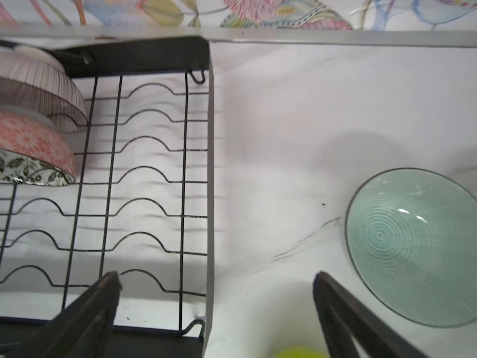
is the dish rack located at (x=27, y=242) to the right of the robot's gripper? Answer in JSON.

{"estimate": false}

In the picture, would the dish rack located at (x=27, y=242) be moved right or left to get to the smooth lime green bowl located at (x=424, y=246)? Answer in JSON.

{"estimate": "right"}

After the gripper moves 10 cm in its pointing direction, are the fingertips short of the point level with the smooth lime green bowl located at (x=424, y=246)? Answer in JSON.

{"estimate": false}

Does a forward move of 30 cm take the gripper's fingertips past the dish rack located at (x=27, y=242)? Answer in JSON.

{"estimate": true}

